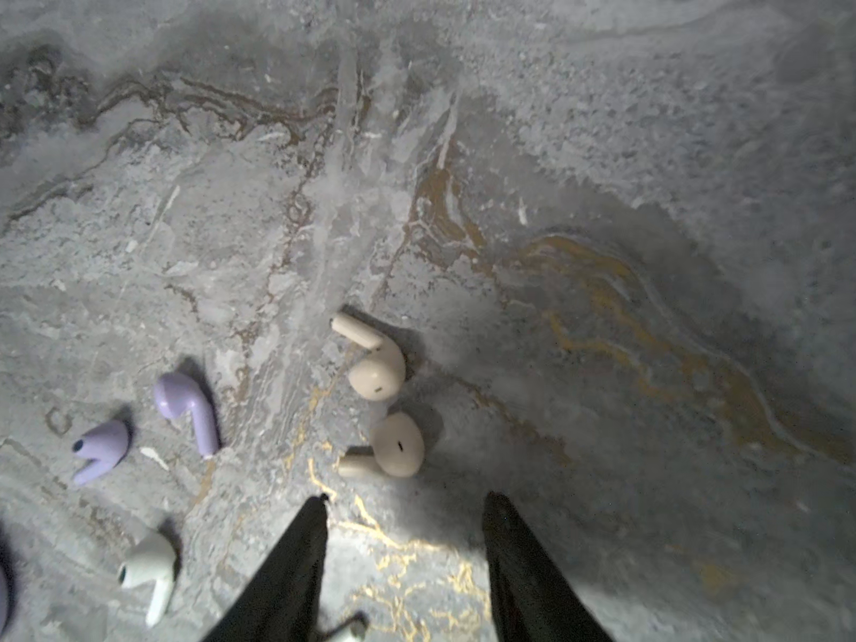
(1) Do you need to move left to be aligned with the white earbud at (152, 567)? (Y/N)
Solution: Y
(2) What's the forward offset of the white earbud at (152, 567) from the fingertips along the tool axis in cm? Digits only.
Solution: 1.6
